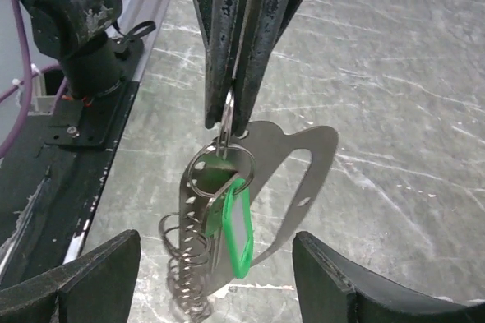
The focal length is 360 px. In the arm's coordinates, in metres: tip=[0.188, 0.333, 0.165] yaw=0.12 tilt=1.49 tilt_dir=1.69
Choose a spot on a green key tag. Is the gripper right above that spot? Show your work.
Green key tag: pixel (237, 223)
Where the gripper would land: (216, 240)
Gap right in the image ≈ 0.009 m
Gap up in the image ≈ -0.002 m
Image right, in the arm's axes = (cos(yaw), sin(yaw)) = (cos(0.12), sin(0.12)) = (0.993, 0.120)
Image up, in the arm's axes = (-sin(yaw), cos(yaw)) = (-0.120, 0.993)
Move = gap right * image right + gap up * image up = 0.009 * (0.993, 0.120) + (-0.002) * (-0.120, 0.993) = (0.009, -0.001) m
New position = tip + move = (0.188, 0.333) + (0.009, -0.001) = (0.197, 0.332) m
Distance to move = sqrt(0.009^2 + (-0.001)^2) = 0.009 m
Lined up (within 0.02 m)? 0.009 < 0.02, so yes
